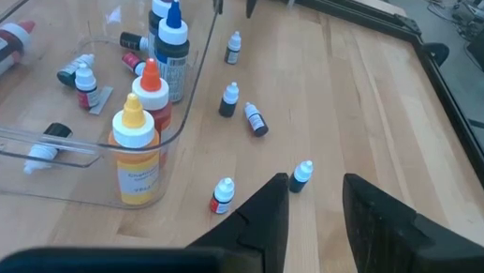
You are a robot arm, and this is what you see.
how much distance between gripper fingers and the small dark bottle near <252, 113>
Give it in millimetres.

About 274 mm straight-line.

how much distance between gripper fingers and the tiny bottle near <231, 92>
Give it in millimetres.

About 268 mm straight-line.

